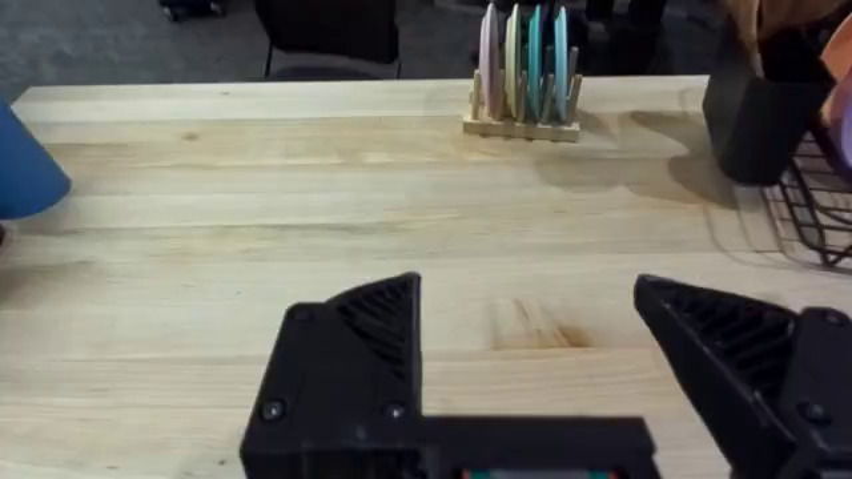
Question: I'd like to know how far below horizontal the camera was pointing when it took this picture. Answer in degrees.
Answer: approx. 46 degrees

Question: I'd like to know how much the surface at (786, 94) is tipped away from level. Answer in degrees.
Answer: approx. 87 degrees

